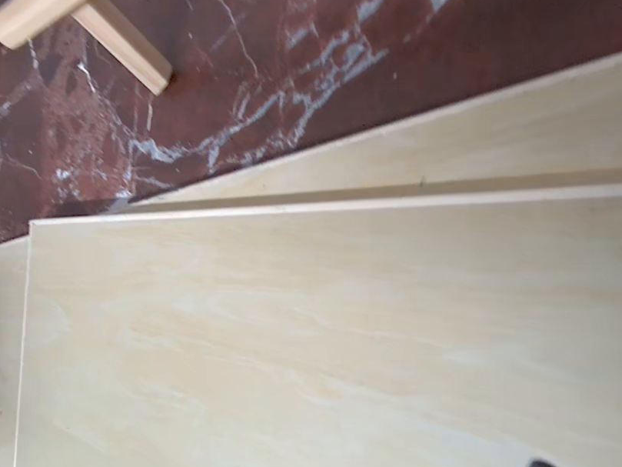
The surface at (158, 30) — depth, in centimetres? roughly 28.2 cm
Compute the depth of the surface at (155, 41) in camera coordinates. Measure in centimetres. roughly 28.4 cm
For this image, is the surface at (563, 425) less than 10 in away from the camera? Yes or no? yes
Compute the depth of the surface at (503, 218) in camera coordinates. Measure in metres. roughly 0.176 m
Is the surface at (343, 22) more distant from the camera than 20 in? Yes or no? no
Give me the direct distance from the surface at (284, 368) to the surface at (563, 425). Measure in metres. roughly 0.099 m
